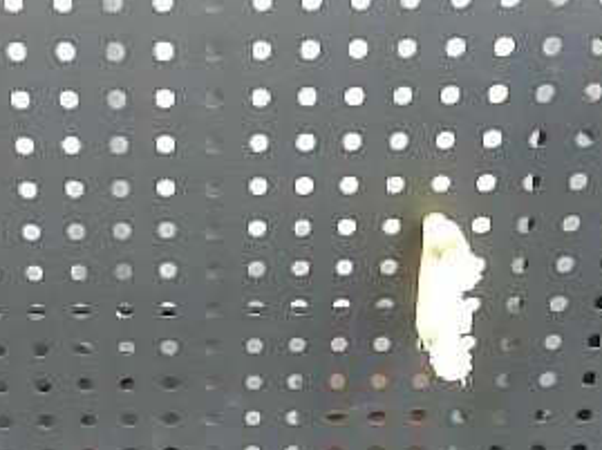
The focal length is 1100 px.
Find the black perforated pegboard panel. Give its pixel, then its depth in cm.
(166, 99), 36.6 cm
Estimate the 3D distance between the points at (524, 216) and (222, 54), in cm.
12.0
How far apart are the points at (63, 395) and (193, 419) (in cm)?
5.0
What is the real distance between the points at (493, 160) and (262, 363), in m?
0.110
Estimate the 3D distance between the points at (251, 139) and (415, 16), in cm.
6.6
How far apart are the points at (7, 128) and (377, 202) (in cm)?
12.9
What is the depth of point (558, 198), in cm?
38.5
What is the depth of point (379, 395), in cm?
41.7
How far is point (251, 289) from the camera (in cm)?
39.8
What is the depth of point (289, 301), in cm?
40.0
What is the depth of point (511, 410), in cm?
42.0
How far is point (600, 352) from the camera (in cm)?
41.4
